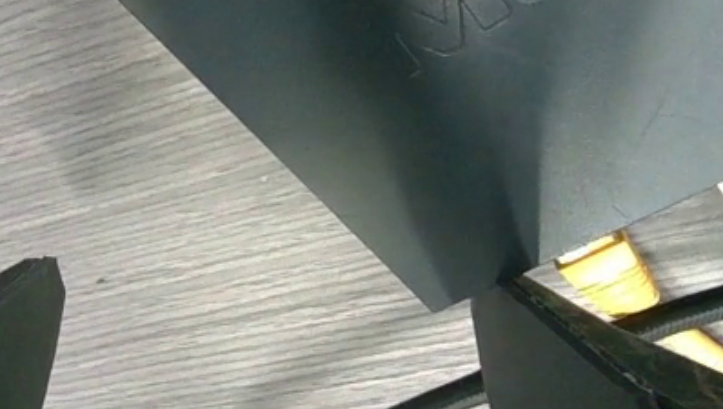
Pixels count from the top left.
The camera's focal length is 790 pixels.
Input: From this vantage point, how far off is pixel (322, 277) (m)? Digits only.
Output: 0.176
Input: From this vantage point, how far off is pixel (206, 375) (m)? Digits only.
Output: 0.200
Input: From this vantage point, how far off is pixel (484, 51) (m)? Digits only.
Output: 0.116
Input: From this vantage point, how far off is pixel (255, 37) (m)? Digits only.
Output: 0.115
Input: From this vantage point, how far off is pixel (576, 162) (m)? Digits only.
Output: 0.128
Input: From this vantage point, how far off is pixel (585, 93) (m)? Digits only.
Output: 0.120
